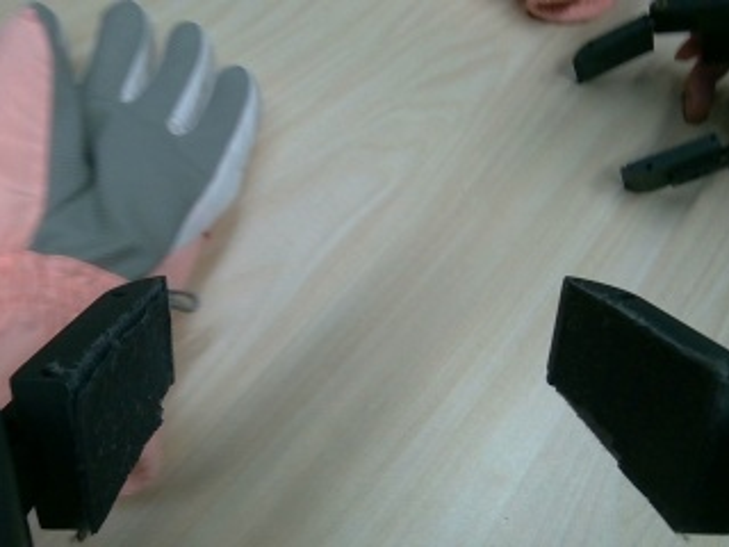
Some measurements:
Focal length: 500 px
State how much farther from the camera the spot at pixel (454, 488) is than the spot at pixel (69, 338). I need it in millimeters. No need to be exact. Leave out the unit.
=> 122
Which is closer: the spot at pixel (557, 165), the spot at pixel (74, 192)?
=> spot at pixel (74, 192)
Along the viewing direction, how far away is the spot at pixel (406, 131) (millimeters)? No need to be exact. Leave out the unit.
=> 264
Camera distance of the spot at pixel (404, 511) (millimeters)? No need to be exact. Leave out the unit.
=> 183
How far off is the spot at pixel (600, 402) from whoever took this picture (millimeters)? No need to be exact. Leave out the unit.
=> 85
